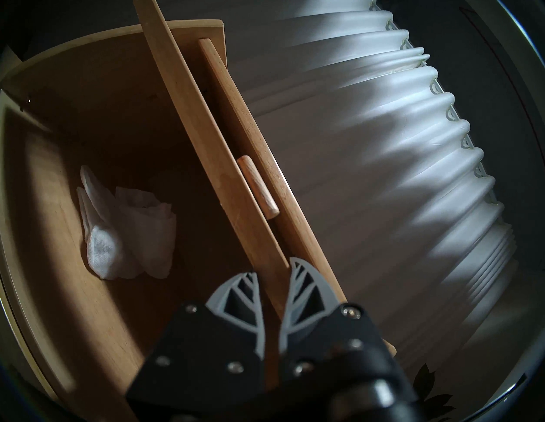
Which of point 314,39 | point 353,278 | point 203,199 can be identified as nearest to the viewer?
point 203,199

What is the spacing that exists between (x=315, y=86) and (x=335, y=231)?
2.610 ft

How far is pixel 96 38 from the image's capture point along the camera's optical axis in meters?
0.13

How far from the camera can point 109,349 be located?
5.77 inches

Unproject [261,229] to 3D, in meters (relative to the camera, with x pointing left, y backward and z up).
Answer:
(0.006, -0.119, -0.011)

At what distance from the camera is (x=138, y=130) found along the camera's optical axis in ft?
0.96

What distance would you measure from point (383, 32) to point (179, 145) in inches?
68.00

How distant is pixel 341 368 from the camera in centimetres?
4.8

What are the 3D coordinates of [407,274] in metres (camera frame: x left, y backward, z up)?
(-0.738, -1.085, -0.349)

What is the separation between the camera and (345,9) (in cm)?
122.8

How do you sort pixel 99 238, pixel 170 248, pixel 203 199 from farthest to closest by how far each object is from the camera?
pixel 203 199, pixel 170 248, pixel 99 238

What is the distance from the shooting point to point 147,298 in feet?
0.81

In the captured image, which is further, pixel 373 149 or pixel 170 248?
pixel 373 149

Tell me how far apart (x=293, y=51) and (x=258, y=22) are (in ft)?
0.96

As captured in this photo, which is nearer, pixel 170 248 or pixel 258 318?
pixel 258 318

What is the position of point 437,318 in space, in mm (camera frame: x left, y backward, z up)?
(-973, -1074, -634)

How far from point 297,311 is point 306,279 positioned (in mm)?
27

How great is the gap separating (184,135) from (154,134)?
0.06 metres

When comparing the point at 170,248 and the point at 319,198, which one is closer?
the point at 170,248

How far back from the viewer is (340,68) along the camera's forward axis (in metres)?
1.14

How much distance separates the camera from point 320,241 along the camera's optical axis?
40.56 inches

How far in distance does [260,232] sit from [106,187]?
25.8 centimetres

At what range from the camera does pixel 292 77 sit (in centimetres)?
108.8
